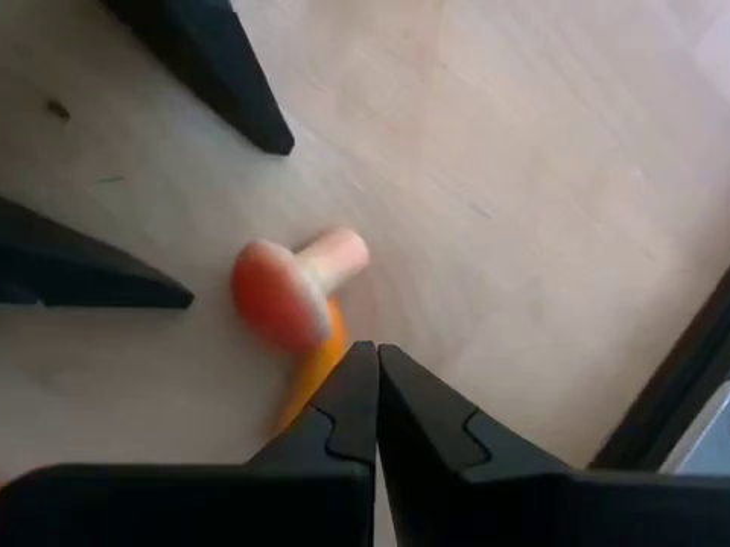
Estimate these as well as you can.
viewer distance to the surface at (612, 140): 159 mm
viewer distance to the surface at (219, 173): 124 mm
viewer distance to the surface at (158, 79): 117 mm
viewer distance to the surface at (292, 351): 130 mm
